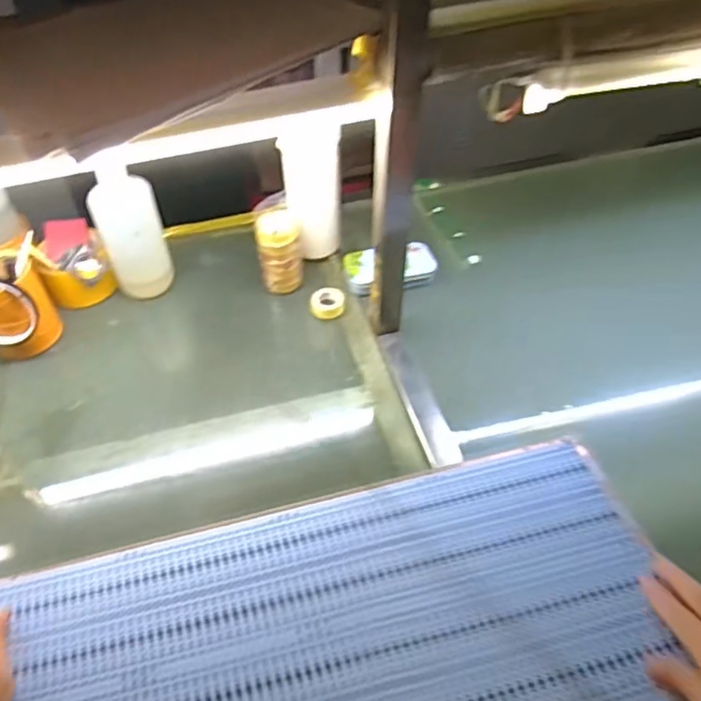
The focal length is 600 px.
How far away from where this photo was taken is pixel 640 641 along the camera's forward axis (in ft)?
1.605

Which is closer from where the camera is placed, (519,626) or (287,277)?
(519,626)

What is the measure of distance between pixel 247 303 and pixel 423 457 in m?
0.324

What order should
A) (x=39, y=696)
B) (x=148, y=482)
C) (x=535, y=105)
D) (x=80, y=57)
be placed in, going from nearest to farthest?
(x=39, y=696) < (x=535, y=105) < (x=80, y=57) < (x=148, y=482)

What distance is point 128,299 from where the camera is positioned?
2.480 feet

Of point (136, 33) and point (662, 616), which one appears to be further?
point (136, 33)

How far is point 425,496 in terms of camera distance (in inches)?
22.44

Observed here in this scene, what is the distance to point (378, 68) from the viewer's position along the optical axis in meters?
0.526

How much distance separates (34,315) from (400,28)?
47.8 cm

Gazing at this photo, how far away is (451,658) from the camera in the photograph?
472 mm

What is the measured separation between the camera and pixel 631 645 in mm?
487

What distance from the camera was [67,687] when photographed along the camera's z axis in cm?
44.2

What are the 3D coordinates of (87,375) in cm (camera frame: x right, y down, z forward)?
(-32.2, 3.3, 68.8)

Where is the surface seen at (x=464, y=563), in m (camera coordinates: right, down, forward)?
(0.095, 0.189, 0.527)

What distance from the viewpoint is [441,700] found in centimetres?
45.2

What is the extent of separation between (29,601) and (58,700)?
0.299ft

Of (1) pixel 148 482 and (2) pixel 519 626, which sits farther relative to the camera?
(1) pixel 148 482

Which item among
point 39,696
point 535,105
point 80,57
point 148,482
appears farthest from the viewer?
point 148,482

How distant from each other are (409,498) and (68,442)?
0.369m

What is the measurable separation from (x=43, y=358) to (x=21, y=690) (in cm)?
37.8

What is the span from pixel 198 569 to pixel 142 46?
1.798 ft

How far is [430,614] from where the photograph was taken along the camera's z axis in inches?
19.48

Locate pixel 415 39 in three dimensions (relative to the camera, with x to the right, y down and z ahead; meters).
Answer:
(0.045, -0.237, 0.485)
